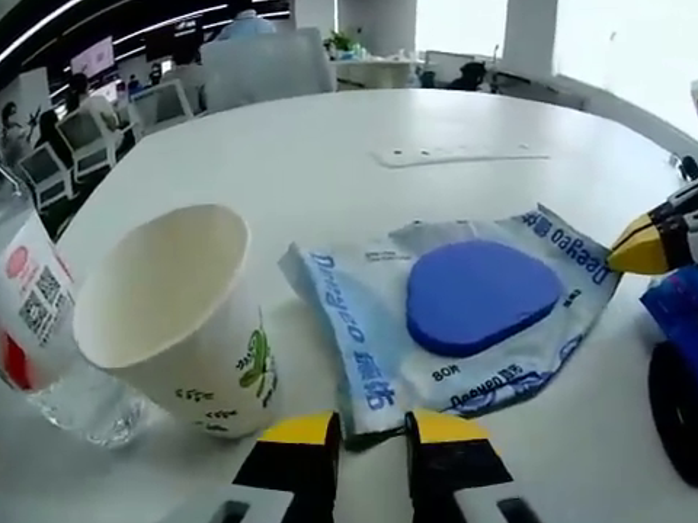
**the depth at the spot at pixel (333, 238)?
A) 0.449 m B) 0.227 m**
B

**the depth at the spot at pixel (339, 448)?
A) 0.112 m B) 0.071 m**
A

**the depth at the spot at pixel (419, 347)?
A) 0.143 m B) 0.072 m C) 0.036 m D) 0.018 m**
A

**the depth at the spot at pixel (279, 292)?
A) 0.187 m B) 0.106 m C) 0.060 m**
A

